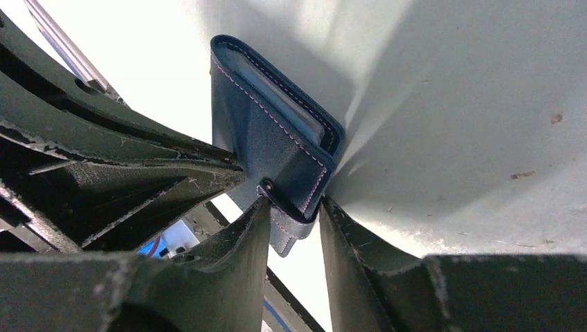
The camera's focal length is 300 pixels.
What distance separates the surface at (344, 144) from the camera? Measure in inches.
4.7 in.
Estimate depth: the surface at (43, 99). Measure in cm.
10.0 cm.
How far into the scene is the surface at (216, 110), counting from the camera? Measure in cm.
14.9 cm.
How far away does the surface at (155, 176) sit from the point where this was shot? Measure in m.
0.128 m.
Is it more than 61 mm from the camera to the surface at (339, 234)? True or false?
True.
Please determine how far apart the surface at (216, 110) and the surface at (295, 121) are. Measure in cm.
5.3 cm.
